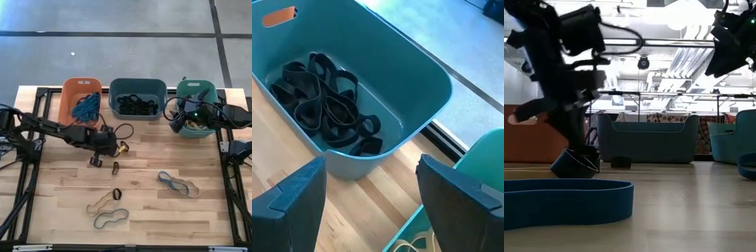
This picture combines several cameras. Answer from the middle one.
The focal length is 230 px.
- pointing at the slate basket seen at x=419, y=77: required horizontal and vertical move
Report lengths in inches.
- 3.3 inches right, 0.3 inches up
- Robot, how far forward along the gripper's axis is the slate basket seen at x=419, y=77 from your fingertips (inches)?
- 9.1 inches
